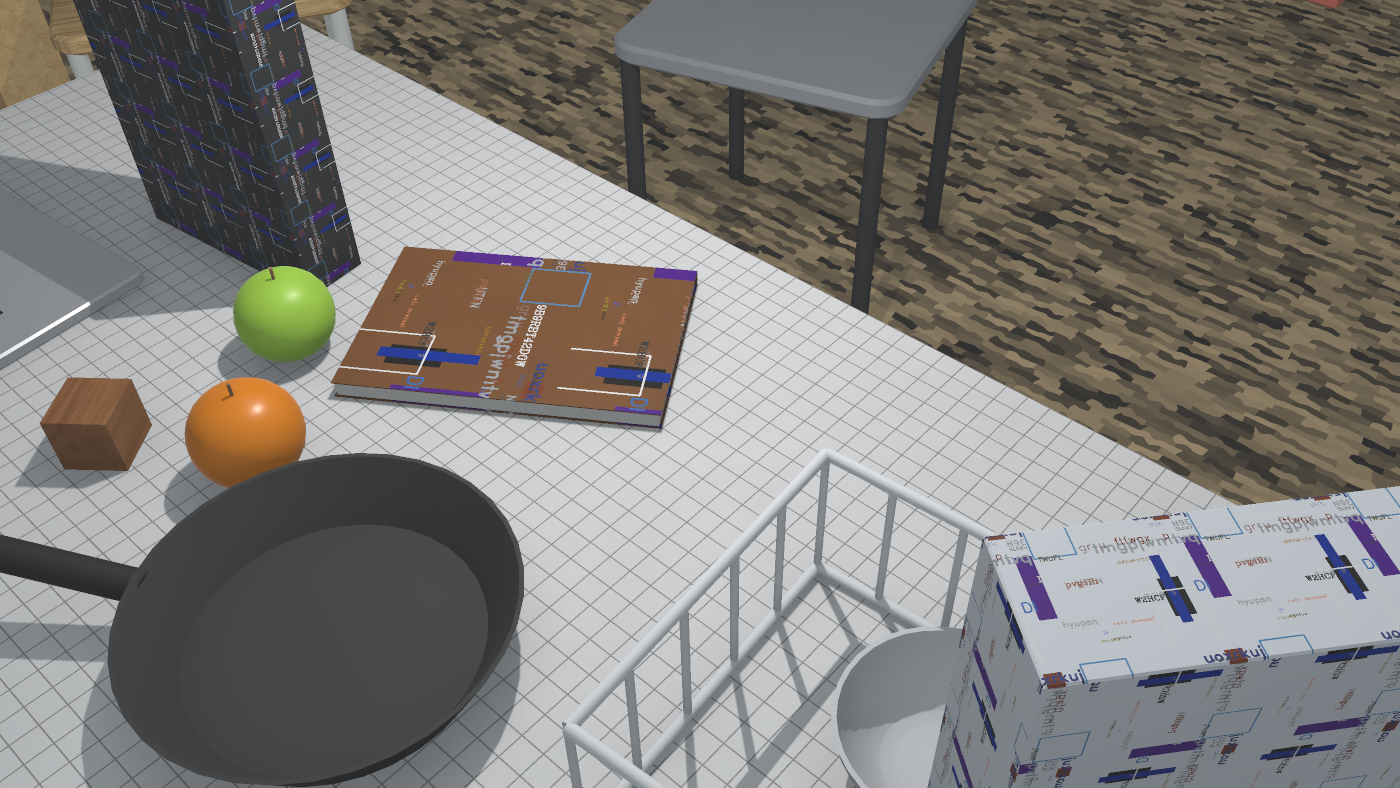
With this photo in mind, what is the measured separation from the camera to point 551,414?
0.905 metres

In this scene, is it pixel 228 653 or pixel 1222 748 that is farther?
pixel 228 653

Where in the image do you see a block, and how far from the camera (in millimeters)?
(96, 424), 841 millimeters

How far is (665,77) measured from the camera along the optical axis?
260.9cm

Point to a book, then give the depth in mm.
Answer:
(523, 337), 949 mm

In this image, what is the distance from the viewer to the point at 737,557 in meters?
0.670

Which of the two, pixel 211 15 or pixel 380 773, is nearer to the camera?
pixel 380 773

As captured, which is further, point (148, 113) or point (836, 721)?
point (148, 113)

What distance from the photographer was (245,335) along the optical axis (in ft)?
3.008

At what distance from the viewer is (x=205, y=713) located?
724mm

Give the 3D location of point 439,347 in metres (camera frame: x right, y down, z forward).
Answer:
(-0.198, -0.035, 0.942)

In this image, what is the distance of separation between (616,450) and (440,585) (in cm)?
16.2

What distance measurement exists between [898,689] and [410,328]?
472mm

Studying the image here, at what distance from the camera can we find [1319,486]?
174.9 centimetres

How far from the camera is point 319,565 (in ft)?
2.636

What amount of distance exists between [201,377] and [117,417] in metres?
0.094

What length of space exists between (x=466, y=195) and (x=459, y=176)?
0.033m

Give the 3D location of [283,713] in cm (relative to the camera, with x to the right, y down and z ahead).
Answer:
(-24.3, 18.7, 72.4)

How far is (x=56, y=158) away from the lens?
1.168 metres
